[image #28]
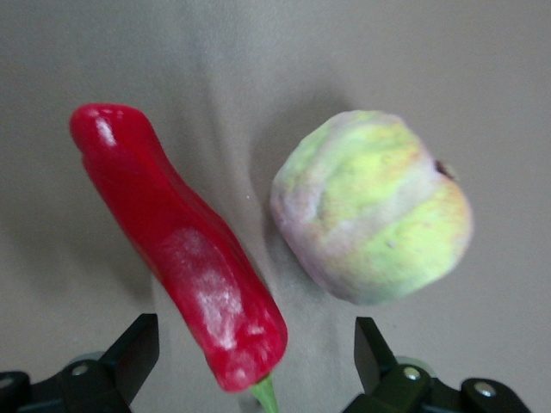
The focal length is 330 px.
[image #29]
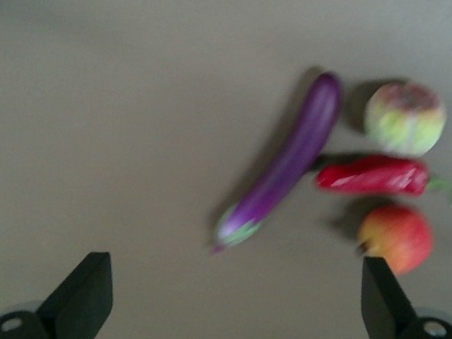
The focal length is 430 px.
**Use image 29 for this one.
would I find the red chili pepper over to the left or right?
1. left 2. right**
2

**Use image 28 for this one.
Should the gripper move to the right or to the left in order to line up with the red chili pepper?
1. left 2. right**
1

